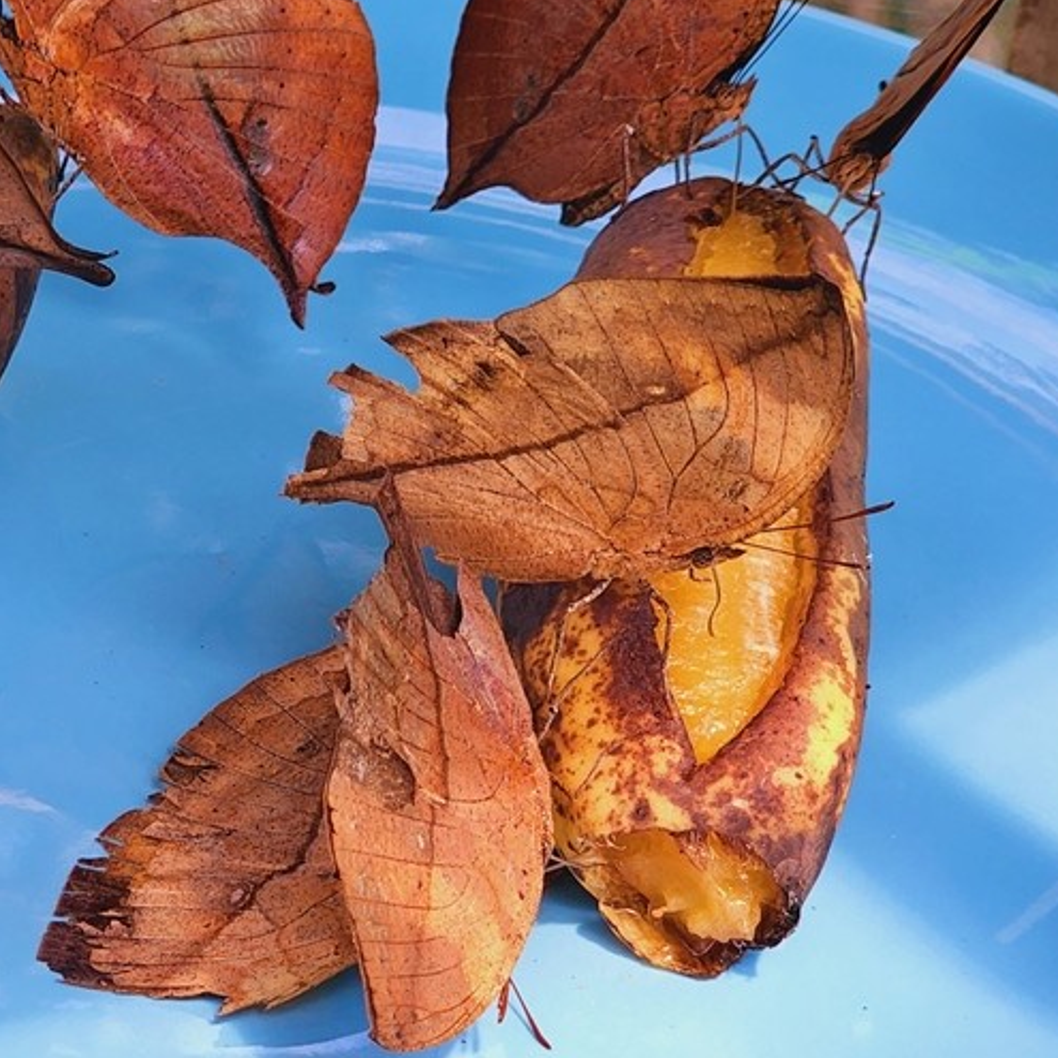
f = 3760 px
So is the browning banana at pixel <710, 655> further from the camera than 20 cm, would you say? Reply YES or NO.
YES
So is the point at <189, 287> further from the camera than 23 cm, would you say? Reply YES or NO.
YES
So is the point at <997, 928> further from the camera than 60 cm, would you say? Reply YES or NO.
NO
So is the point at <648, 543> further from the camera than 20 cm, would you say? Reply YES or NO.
YES
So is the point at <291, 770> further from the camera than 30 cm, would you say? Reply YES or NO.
YES
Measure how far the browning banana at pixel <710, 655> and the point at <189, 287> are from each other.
approximately 11.3 cm
